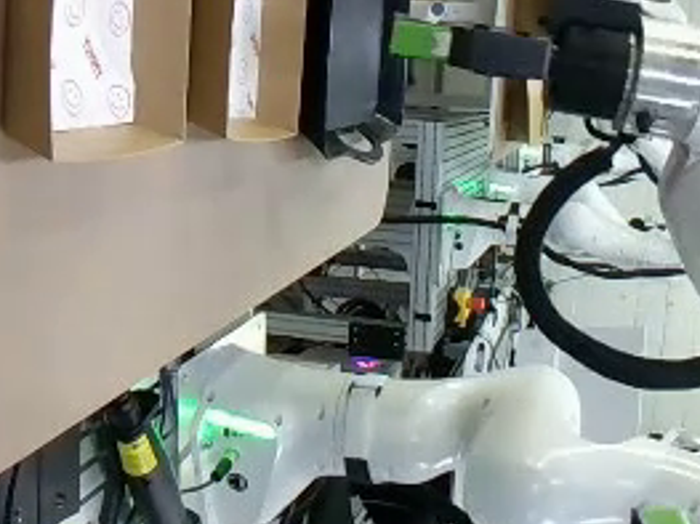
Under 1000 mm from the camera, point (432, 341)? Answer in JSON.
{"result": false}
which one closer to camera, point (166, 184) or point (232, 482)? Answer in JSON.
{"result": "point (166, 184)"}
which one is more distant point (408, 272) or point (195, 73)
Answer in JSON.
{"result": "point (408, 272)"}
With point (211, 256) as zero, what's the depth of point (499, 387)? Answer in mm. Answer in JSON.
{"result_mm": 333}
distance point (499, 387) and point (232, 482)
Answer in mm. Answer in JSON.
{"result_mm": 304}
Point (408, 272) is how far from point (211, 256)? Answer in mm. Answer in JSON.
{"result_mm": 1884}
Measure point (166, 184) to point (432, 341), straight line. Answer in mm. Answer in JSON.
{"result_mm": 2035}
